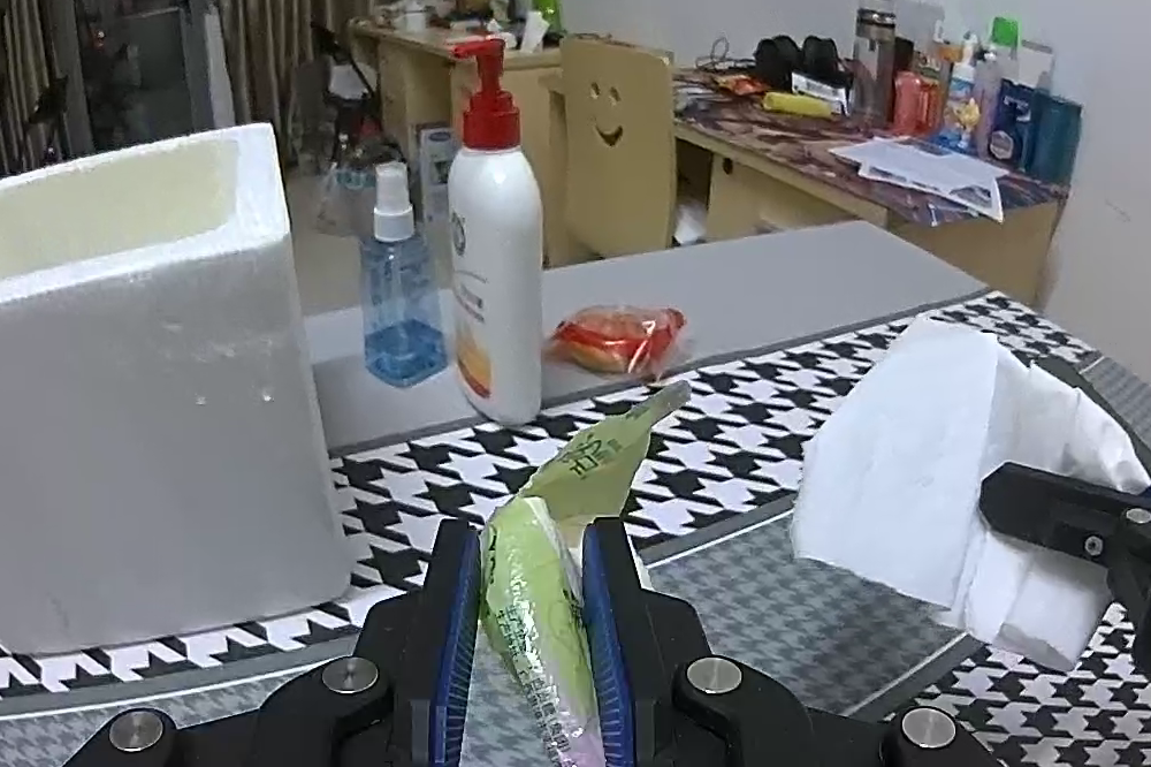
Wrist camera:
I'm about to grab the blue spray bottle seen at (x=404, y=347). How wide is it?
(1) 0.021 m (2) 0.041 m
(2) 0.041 m
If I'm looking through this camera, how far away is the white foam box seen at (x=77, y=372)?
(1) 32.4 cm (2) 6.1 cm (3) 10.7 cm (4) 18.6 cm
(4) 18.6 cm
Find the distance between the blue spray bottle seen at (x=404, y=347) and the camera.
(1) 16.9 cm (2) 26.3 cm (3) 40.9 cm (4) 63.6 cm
(3) 40.9 cm
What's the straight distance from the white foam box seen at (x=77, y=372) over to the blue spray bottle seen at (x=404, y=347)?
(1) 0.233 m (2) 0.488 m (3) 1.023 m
(1) 0.233 m
